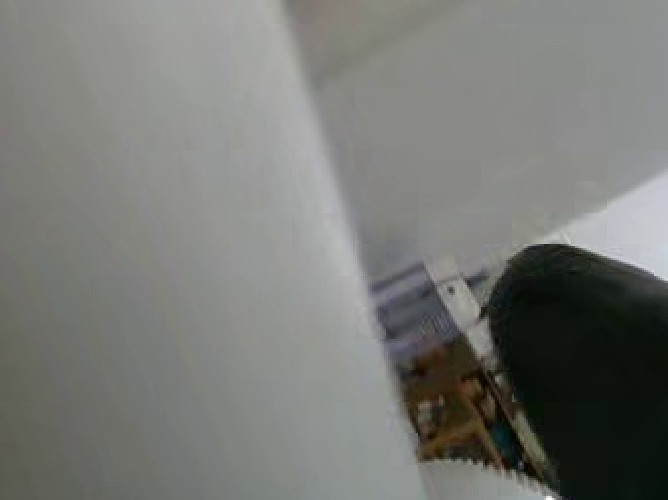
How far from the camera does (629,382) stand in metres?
0.075

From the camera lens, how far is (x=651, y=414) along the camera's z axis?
0.071 meters

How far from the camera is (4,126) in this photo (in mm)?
52

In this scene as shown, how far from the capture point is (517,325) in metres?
0.095

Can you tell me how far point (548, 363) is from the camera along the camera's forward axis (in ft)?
0.291

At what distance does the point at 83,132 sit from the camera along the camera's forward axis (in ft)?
0.181

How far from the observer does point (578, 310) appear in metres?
0.084

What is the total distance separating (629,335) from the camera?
7.6 centimetres

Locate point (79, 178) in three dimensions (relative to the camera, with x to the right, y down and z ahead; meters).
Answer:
(-0.018, -0.005, 0.055)

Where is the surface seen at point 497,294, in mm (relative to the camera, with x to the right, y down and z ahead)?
(20, 5, 101)

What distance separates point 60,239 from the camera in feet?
0.181

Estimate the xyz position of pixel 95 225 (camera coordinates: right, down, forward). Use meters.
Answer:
(-0.018, -0.002, 0.056)
